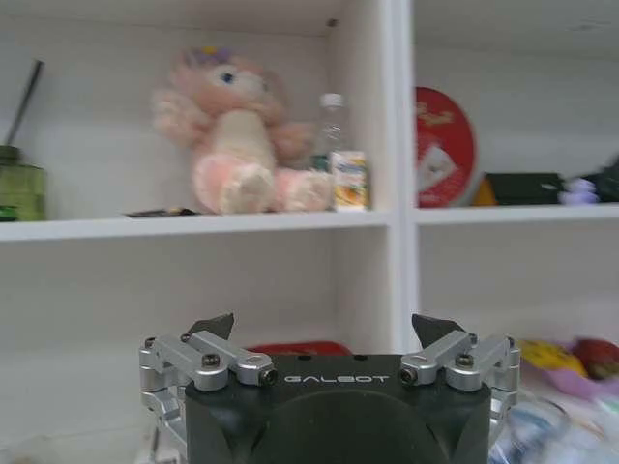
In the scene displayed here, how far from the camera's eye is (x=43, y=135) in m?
0.59

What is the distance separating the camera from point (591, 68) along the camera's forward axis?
0.81 metres

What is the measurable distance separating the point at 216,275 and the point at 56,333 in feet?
0.87

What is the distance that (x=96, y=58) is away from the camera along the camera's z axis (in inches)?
23.57

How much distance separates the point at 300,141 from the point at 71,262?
1.350ft

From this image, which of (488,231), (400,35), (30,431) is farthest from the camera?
(488,231)

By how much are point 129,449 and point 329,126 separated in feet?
1.87

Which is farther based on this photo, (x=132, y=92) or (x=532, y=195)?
(x=532, y=195)

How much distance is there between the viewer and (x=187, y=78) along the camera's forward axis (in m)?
0.54

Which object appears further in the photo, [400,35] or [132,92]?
[132,92]

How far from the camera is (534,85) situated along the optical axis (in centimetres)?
78.5

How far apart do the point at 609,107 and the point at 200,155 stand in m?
0.89

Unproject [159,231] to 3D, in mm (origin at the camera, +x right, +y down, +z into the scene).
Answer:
(-156, -4, 405)

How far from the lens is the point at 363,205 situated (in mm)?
497

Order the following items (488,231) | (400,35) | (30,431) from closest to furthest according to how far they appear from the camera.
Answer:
(400,35) < (30,431) < (488,231)

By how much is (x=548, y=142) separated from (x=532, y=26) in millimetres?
249

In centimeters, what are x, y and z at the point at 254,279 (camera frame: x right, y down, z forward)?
(-8.8, 7.8, 66.8)

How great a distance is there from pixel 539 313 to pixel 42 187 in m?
0.96

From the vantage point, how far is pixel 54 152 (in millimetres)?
591

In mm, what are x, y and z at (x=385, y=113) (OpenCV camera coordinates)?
(99, -150, 462)

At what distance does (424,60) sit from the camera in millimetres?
726

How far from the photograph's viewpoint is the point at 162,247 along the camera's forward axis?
63.1cm

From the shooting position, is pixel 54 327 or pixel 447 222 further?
pixel 54 327
